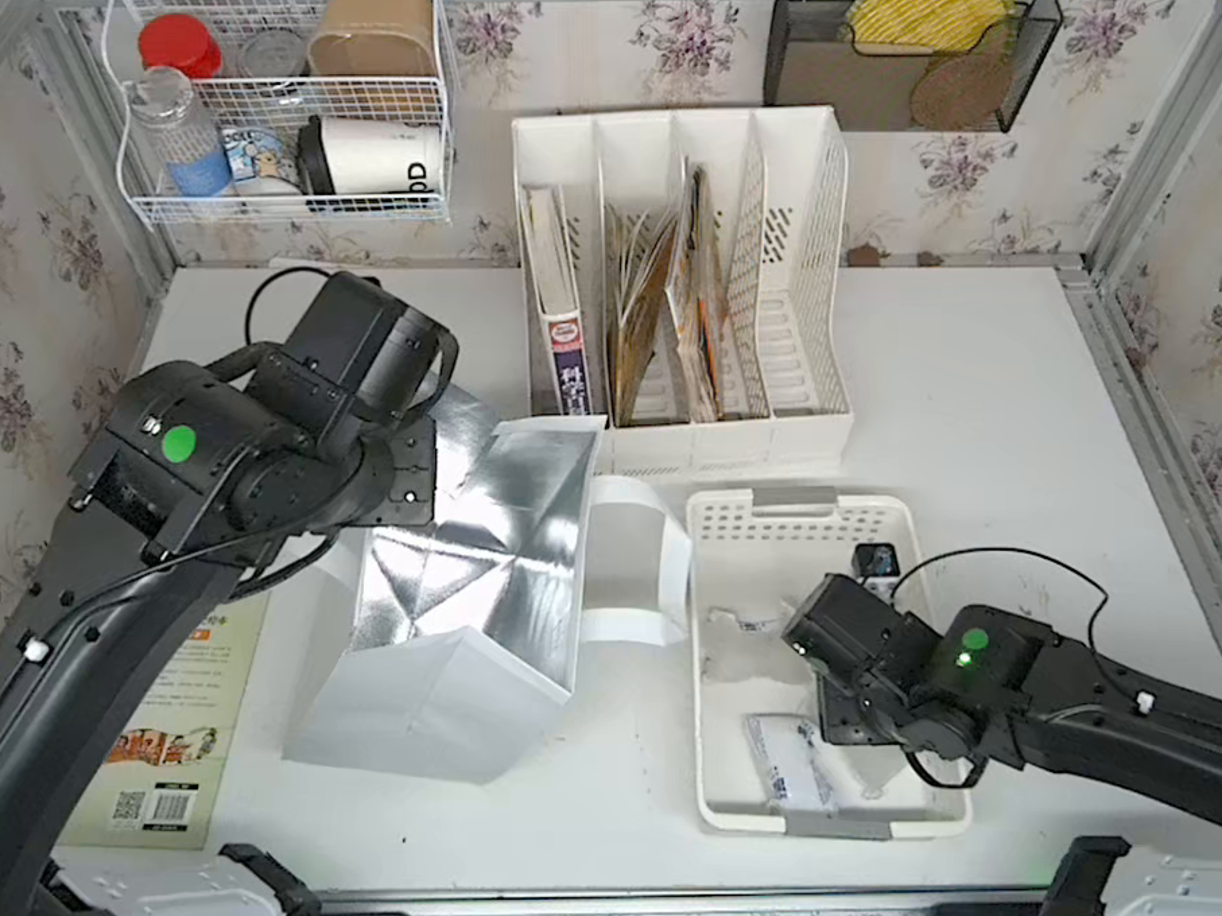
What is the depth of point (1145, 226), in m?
1.19
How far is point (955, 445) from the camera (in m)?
1.06
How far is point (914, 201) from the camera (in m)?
1.21
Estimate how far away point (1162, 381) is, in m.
1.17
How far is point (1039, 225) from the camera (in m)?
1.25
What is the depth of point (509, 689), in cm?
65.1
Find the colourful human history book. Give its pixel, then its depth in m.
(701, 340), 0.912 m
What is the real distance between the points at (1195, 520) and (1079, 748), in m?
0.62
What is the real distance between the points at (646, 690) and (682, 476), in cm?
22.2
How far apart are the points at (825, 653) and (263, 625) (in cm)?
54.5
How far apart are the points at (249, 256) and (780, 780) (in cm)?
88.6
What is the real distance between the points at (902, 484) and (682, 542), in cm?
37.0
